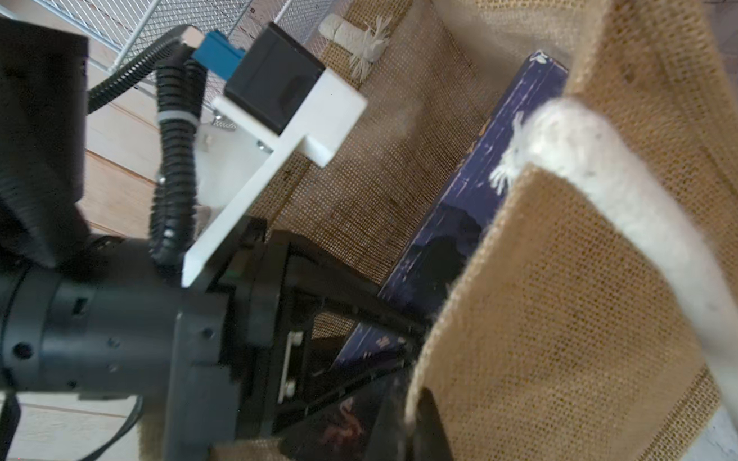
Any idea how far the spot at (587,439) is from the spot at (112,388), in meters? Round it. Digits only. 0.17
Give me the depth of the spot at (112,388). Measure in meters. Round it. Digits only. 0.14
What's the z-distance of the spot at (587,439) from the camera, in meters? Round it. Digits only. 0.15
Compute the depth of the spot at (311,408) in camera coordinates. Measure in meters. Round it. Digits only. 0.15
